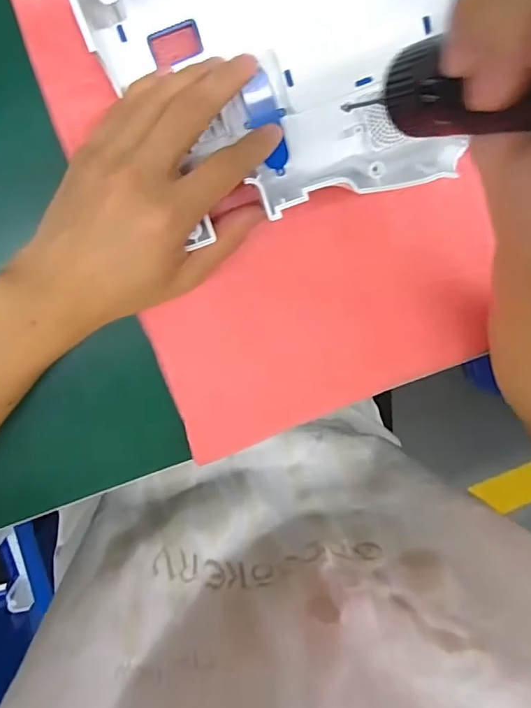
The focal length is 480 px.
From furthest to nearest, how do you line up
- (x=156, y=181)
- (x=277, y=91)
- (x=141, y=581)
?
(x=141, y=581) → (x=277, y=91) → (x=156, y=181)

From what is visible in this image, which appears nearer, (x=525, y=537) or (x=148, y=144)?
(x=148, y=144)

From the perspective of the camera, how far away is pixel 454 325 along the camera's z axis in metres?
0.32

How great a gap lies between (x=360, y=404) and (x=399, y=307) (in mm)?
195

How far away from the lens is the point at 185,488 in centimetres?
38.5

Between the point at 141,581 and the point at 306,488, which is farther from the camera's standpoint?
the point at 306,488

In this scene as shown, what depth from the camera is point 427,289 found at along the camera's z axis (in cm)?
31.0

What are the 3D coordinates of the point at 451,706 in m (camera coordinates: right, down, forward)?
(0.070, 0.135, 0.226)

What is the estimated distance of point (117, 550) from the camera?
304 mm

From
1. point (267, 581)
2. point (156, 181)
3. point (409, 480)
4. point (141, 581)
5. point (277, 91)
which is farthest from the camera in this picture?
point (409, 480)

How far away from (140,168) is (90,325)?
0.272 feet

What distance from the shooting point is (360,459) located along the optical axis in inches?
15.94

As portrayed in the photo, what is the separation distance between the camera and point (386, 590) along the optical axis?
286 millimetres

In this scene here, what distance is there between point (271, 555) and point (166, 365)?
14.6cm

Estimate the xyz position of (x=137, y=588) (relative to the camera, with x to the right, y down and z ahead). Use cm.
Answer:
(-7.3, 12.4, 27.8)

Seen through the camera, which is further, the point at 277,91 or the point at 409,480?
the point at 409,480

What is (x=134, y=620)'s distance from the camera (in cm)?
26.7

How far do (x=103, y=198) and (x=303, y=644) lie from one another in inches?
8.82

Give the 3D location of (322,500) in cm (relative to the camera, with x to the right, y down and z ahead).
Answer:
(3.7, 10.2, 38.5)

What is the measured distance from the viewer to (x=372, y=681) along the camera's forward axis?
0.22 metres

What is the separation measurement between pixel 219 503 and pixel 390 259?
8.10 inches

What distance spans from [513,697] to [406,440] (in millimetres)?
351

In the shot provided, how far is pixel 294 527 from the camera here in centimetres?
36.3
